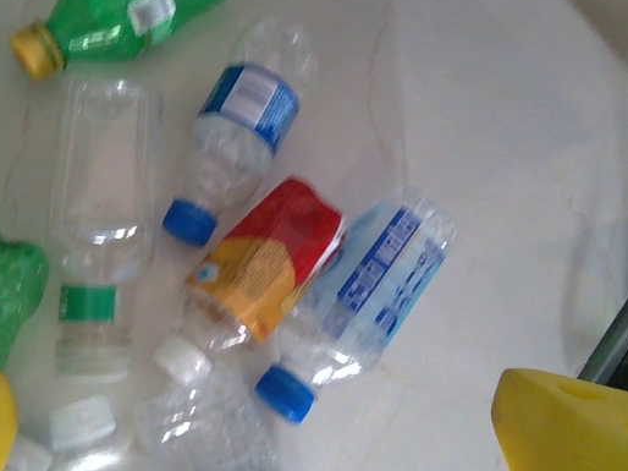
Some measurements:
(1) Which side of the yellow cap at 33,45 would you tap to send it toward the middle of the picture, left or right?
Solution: left
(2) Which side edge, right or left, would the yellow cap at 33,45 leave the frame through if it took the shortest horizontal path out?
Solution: left
